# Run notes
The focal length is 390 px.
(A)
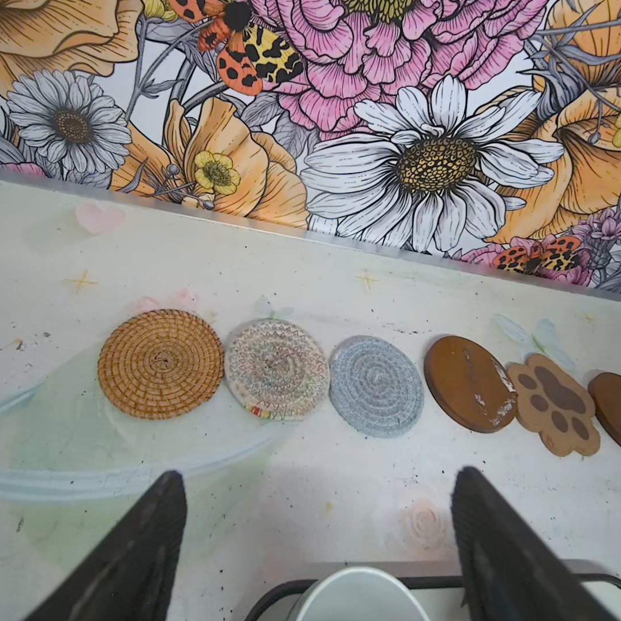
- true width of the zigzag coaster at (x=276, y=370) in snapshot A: 4.1 inches
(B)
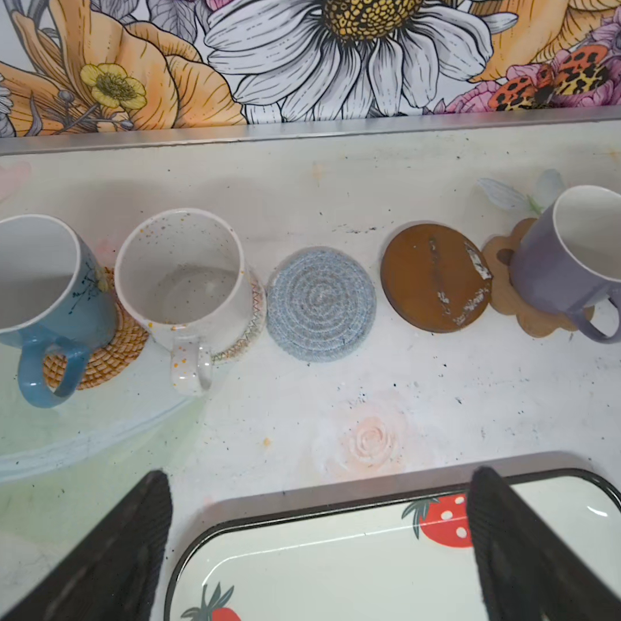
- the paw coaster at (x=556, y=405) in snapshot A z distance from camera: 18.2 inches
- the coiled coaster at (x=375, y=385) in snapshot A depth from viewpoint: 16.0 inches
